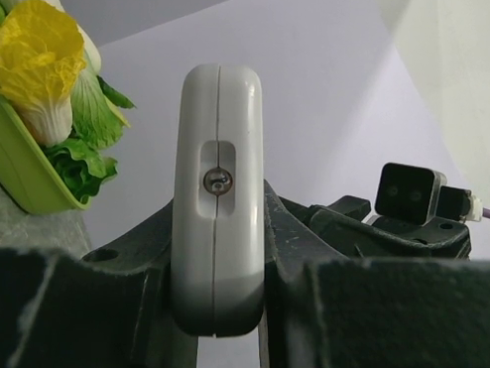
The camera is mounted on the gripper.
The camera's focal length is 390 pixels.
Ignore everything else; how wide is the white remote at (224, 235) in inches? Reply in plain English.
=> Somewhere near 0.7 inches.
